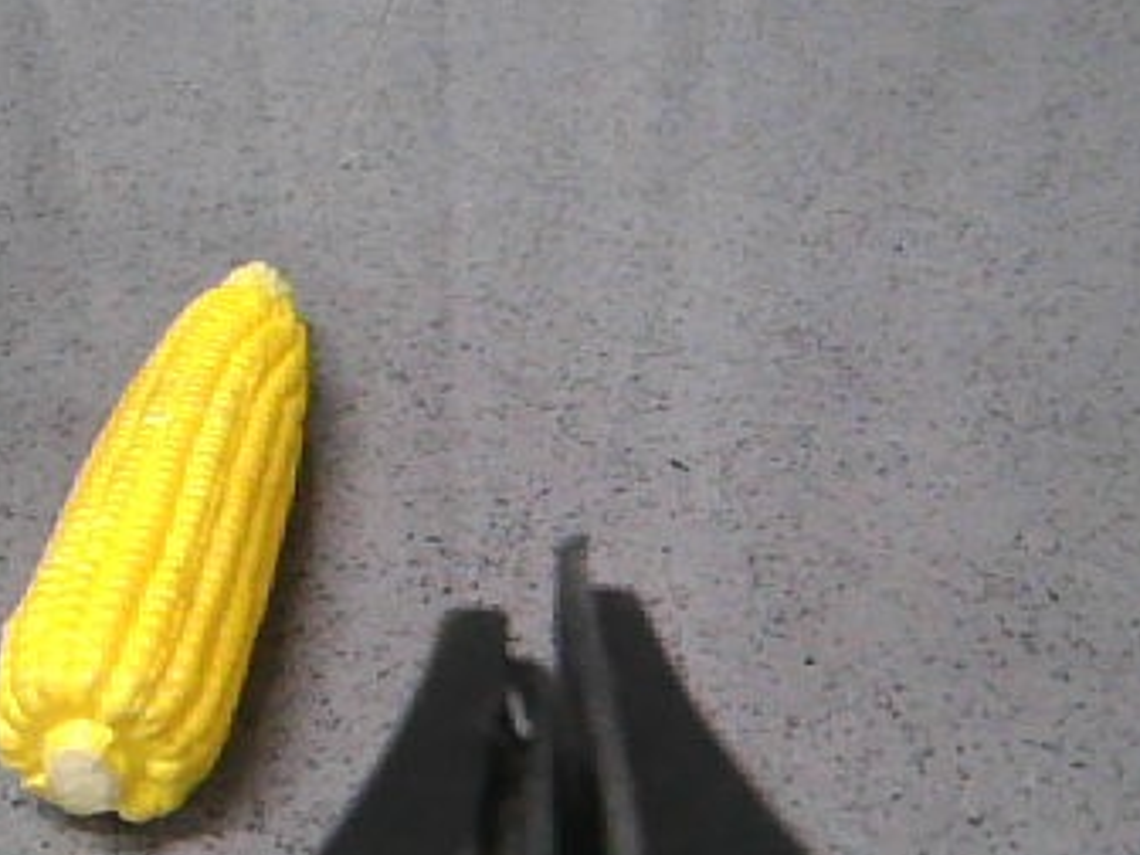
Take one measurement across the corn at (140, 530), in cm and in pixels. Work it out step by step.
Real span: about 4.8 cm
Edge pixels: (66, 507), (273, 571)
Span in the image = sqrt((273 - 66)^2 + (571 - 507)^2) = 217 px
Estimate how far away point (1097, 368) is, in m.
0.492
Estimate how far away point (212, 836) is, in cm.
35.1
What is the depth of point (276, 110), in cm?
61.7
